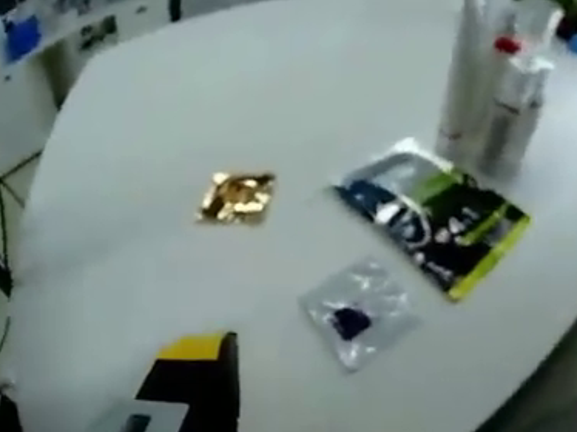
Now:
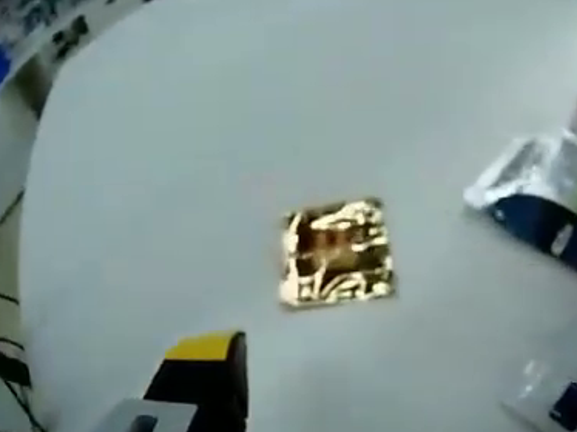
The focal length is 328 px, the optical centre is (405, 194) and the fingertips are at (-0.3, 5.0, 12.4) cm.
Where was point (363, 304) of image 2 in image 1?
[238, 227]
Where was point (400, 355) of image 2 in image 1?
[248, 258]
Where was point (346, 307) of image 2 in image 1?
[228, 227]
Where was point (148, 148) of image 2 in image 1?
[146, 129]
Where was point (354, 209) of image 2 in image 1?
[258, 176]
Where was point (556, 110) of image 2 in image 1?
[428, 134]
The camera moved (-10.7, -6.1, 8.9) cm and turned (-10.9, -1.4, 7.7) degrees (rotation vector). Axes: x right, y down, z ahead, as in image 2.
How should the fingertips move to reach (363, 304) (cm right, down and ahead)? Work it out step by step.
Same point in image 1: (238, 227)
Lens distortion: noticeable, but triangulation still works here
Corrected for the turn = (238, 227) rotated by (10.9, 1.4, -7.7) degrees = (251, 186)
Disparity in y = 186 - 304 = -118 px
Pixels from centre = 186 - 194 = -8 px
Depth = (focal length × move down - pixels from centre × move ahead) / disparity = (328 × (-6.1) - (-8) × 8.9) / (-118) = (-2000.8 - (-71.2)) / (-118) = -1929.6 / (-118) = 16.4 cm
Right of the camera ≈ -2.2 cm
Down from the camera ≈ 5.8 cm
From the fingertips = (right, down, depth) - fingertips = (-2.2, 5.8, 16.4) - (-0.3, 5.0, 12.4) = (-1.9, 0.8, 4.0) cm
Would closing now pinch that exact spot? no
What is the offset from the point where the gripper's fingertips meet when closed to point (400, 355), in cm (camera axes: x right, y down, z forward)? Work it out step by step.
Same point in image 1: (248, 258)
Lens distortion: noticeable, but triangulation still works here
Corrected for the turn = (248, 258) rotated by (10.9, 1.4, -7.7) degrees = (267, 214)
Disparity in y = 214 - 355 = -141 px
Pixels from centre = 214 - 194 = 20 px
Depth = (focal length × move down - pixels from centre × move ahead) / disparity = (328 × (-6.1) - 20 × 8.9) / (-141) = (-2000.8 - 178) / (-141) = -2178.8 / (-141) = 15.5 cm
Right of the camera ≈ -0.3 cm
Down from the camera ≈ 8.3 cm
From the fingertips = (right, down, depth) - fingertips = (-0.3, 8.3, 15.5) - (-0.3, 5.0, 12.4) = (0.0, 3.3, 3.1) cm
Would closing now pinch that exact spot? no
